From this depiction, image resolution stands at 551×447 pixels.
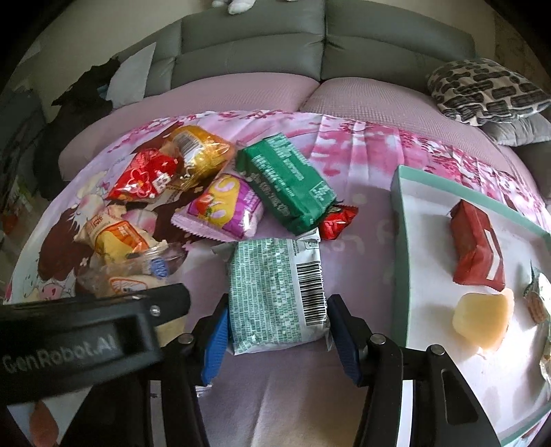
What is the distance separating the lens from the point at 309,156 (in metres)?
0.217

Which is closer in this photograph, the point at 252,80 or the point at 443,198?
the point at 443,198

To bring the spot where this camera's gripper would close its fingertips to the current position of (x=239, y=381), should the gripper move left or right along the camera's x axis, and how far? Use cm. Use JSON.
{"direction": "left", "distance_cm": 2.4}

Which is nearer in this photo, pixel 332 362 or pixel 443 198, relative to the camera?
pixel 332 362

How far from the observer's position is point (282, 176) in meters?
0.138

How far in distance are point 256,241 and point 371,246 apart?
0.086 metres

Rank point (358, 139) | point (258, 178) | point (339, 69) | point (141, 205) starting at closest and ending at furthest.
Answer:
1. point (258, 178)
2. point (141, 205)
3. point (358, 139)
4. point (339, 69)

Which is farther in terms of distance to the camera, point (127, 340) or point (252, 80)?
point (252, 80)

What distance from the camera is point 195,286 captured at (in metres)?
0.136

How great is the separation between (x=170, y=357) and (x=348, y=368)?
0.070 metres

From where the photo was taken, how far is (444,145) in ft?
0.830

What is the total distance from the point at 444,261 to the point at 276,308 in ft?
0.450

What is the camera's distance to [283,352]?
0.108 m

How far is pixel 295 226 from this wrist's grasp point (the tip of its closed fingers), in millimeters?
52

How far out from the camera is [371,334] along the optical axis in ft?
0.253

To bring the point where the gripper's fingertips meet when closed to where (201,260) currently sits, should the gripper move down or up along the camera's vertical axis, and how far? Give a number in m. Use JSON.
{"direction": "up", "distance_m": 0.023}

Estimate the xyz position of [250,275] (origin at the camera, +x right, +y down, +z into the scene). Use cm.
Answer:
(-1.5, 1.8, 11.1)

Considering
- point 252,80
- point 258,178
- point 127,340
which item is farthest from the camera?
point 252,80

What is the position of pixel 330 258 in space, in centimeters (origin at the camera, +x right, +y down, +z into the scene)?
(3.5, 1.1, 14.3)

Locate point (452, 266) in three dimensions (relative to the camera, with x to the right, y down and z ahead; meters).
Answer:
(0.139, 0.019, 0.127)

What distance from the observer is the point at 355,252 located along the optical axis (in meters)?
0.144

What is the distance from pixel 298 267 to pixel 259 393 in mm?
75

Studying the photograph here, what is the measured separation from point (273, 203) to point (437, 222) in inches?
5.87

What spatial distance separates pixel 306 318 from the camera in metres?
0.101

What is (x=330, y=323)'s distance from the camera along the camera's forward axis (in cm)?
10.1

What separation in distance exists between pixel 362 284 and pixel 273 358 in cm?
7.3

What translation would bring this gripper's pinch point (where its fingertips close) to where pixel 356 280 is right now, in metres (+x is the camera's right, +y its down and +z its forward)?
(0.050, -0.011, 0.003)
